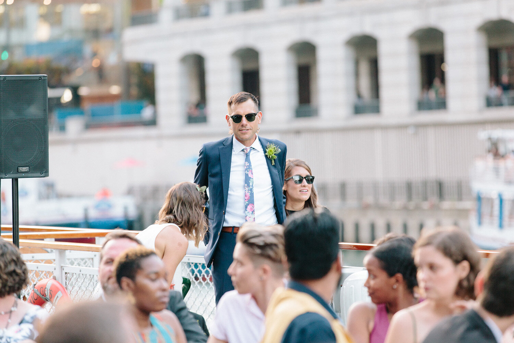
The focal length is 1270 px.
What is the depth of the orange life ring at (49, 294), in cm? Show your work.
Edges: (27, 300), (71, 300)
True size ≈ 31.6 cm
Size in pixels = 71 - 27 = 44 px
Distance from the camera = focal length × true size / size in pixels = 1270 × 31.6 / 44 = 912.1 cm
